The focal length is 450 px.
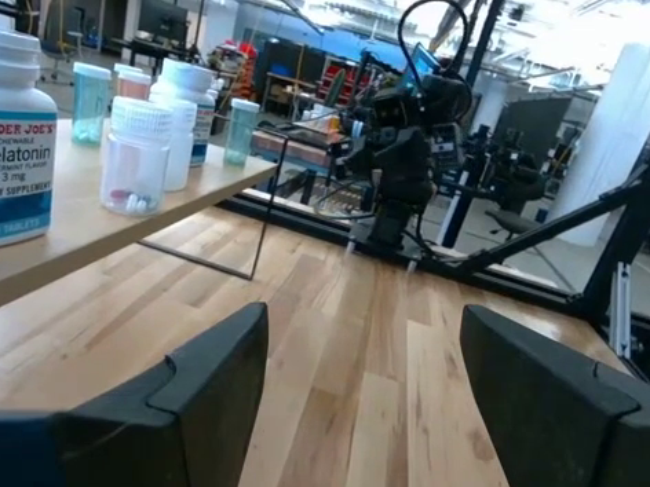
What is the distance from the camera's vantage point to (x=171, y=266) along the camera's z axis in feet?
1.743

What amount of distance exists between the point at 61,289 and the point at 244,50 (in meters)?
3.446

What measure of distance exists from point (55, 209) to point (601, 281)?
0.760 m

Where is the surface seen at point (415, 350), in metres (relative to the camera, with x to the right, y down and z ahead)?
(0.102, 0.120, 0.498)

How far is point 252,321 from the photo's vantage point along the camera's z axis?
3.65 inches

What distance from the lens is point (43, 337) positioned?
0.360 metres

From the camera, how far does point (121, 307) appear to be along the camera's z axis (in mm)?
427

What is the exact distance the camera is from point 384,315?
22.07 inches

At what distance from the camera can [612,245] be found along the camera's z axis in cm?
69.3

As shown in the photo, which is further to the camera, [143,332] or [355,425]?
[143,332]

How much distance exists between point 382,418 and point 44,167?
31.0cm

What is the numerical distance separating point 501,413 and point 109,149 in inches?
9.35

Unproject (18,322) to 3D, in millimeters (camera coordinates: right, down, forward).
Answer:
(-254, 66, 370)

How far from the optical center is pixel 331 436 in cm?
34.2

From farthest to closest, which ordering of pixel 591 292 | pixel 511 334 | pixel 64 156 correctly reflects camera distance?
pixel 591 292 → pixel 64 156 → pixel 511 334

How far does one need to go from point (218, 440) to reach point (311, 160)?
69.39 inches

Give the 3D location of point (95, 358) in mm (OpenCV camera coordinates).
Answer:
(-182, 91, 354)

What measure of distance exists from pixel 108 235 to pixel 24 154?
56 mm

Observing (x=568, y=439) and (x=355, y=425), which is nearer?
(x=568, y=439)

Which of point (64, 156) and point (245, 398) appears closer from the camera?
point (245, 398)

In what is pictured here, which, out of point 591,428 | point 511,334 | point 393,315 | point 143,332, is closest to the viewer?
point 591,428

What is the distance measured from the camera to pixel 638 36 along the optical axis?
11.921ft

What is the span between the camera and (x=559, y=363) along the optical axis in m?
0.073
